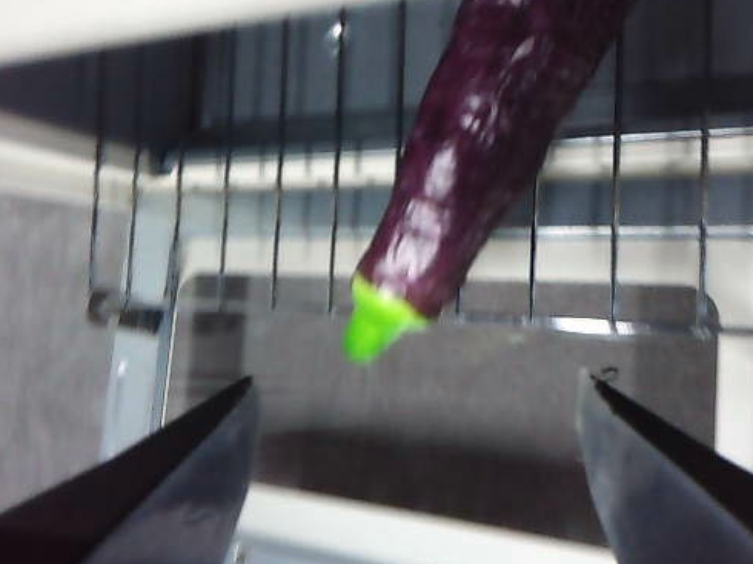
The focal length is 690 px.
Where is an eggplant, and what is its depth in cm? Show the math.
Position in the image: (498, 125)
Edges: (418, 110), (534, 178)
Span in the image = √((534 − 418)² + (178 − 110)²) = 134 px
Physical span ≈ 3.5 cm
Distance = focal length × physical span / span in the image = 690 × 3.5 / 134 = 18.0 cm
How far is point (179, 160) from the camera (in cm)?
29.9
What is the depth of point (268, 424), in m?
0.33
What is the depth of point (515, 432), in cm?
27.7
